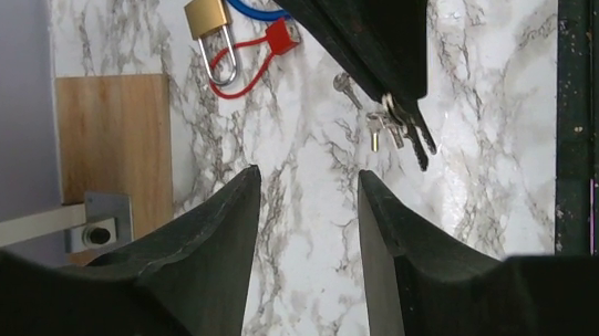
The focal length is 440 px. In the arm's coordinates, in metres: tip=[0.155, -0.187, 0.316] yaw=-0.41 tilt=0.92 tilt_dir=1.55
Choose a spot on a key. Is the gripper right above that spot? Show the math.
Key: at (374, 122)
Where the gripper would land: (459, 133)
Error right in the picture: about -0.086 m
Error up in the picture: about 0.010 m
Picture right, in the arm's axes = (cos(yaw), sin(yaw)) = (cos(-0.41), sin(-0.41)) = (0.917, -0.399)
Picture up, in the arm's axes = (-sin(yaw), cos(yaw)) = (0.399, 0.917)
Move = error right * picture right + error up * picture up = -0.086 * (0.917, -0.399) + 0.010 * (0.399, 0.917) = (-0.075, 0.043) m
New position = tip + move = (0.155, -0.187) + (-0.075, 0.043) = (0.080, -0.144) m
Length of the move = sqrt((-0.075)^2 + 0.043^2) = 0.086 m
Lined up (within 0.02 m)? 0.086 >= 0.02, so no
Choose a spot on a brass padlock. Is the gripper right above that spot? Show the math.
Brass padlock: at (207, 11)
Where the gripper would land: (459, 133)
Error right in the picture: about -0.293 m
Error up in the picture: about 0.142 m
Picture right, in the arm's axes = (cos(yaw), sin(yaw)) = (cos(-0.41), sin(-0.41)) = (0.917, -0.399)
Picture up, in the arm's axes = (-sin(yaw), cos(yaw)) = (0.399, 0.917)
Move = error right * picture right + error up * picture up = -0.293 * (0.917, -0.399) + 0.142 * (0.399, 0.917) = (-0.212, 0.247) m
New position = tip + move = (0.155, -0.187) + (-0.212, 0.247) = (-0.057, 0.060) m
Length of the move = sqrt((-0.212)^2 + 0.247^2) = 0.326 m
Lined up (within 0.02 m)? 0.326 >= 0.02, so no
